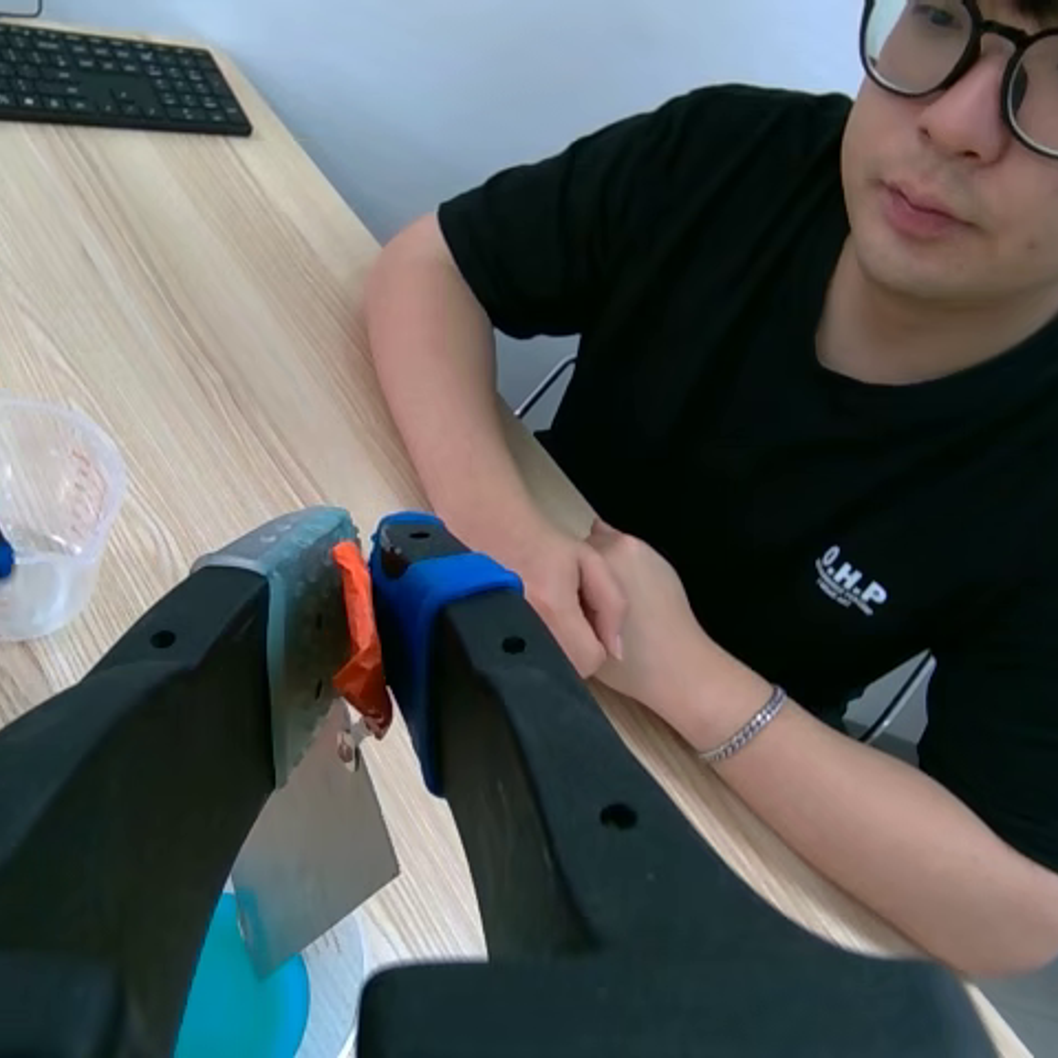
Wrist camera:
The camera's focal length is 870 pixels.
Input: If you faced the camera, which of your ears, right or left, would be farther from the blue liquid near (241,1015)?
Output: left
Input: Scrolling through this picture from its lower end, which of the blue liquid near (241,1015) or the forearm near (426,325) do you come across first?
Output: the blue liquid
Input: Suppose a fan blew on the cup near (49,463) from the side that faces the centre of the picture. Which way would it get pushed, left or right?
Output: left
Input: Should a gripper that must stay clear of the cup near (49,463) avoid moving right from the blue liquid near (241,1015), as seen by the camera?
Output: no
